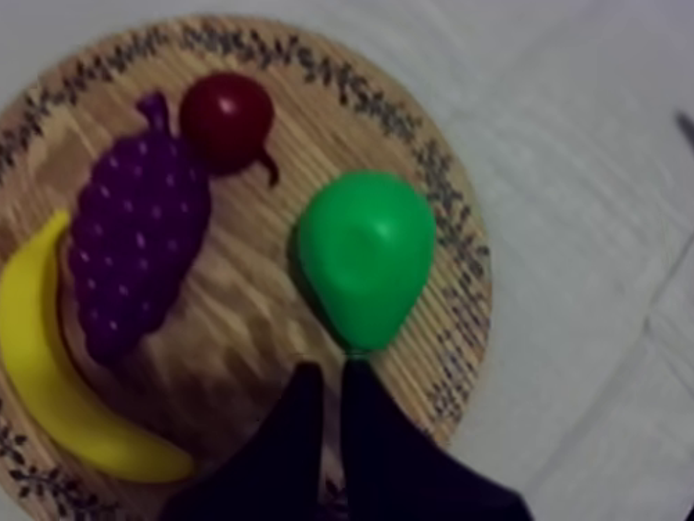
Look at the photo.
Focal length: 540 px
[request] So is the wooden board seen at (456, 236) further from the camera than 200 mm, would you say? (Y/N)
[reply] Y
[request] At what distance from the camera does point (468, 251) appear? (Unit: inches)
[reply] 11.4 in
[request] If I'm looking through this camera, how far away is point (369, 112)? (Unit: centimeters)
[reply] 30.7 cm
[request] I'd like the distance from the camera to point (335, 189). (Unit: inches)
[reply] 9.7 in
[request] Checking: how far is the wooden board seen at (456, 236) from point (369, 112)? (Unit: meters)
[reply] 0.088 m
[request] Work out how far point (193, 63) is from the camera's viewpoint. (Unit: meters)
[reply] 0.305 m
